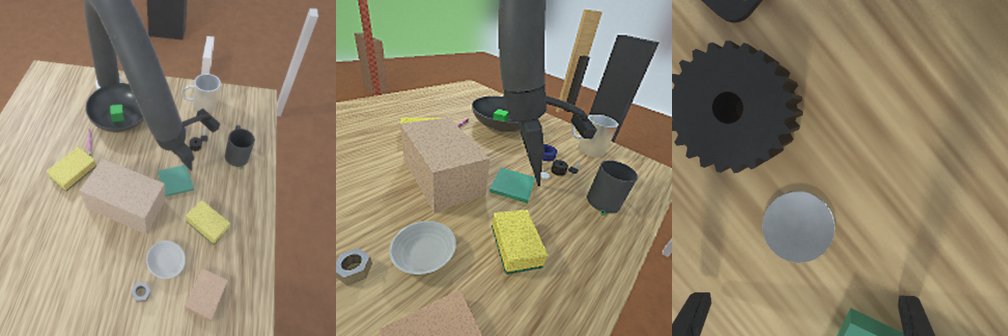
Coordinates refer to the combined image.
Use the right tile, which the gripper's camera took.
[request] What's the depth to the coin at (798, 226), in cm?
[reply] Relative to the camera, the coin at (798, 226) sits at a depth of 13.4 cm.
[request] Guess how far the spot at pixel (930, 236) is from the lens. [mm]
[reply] The spot at pixel (930, 236) sits 136 mm from the camera.
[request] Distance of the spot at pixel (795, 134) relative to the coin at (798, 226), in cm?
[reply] Taking depth into account, the coin at (798, 226) and the spot at pixel (795, 134) are 3.2 cm apart.
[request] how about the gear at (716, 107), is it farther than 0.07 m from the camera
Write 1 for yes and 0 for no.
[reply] 1
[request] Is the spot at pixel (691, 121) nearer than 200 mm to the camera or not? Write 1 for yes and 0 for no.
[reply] 1
